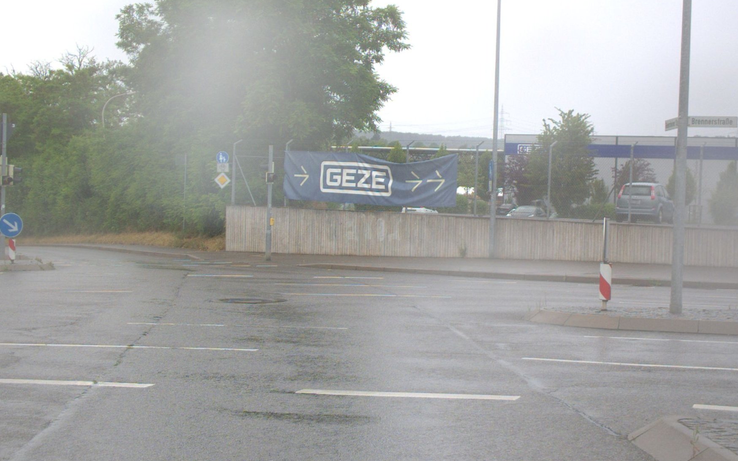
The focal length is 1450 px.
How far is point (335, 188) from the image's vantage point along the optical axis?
44.2 metres

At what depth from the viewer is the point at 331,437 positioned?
31.0 feet

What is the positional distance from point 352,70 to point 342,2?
263cm

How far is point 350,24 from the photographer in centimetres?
5022

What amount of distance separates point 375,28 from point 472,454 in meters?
41.8

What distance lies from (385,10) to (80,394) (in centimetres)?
4043

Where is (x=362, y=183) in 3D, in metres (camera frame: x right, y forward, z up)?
(-0.21, 43.47, 1.39)

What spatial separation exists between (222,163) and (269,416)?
42.6 metres

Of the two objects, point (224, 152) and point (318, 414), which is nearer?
point (318, 414)

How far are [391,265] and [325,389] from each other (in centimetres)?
2427

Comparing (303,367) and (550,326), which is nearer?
(303,367)

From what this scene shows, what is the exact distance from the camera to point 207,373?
43.8 feet

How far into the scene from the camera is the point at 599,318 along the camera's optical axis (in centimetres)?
1897

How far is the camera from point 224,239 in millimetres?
52279

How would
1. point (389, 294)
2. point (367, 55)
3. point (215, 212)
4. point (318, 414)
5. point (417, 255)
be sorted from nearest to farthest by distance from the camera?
point (318, 414), point (389, 294), point (417, 255), point (367, 55), point (215, 212)

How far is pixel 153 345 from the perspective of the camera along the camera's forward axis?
16.2 meters

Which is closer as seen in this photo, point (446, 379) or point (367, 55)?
point (446, 379)

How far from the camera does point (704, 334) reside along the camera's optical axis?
1842 cm

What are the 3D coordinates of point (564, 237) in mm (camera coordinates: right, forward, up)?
(5167, 38290, -189)

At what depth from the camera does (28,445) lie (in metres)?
9.23

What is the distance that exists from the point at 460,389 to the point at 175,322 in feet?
26.0

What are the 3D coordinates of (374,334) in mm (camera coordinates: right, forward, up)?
(69, 17729, -1269)

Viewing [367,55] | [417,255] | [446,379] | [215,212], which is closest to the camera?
[446,379]
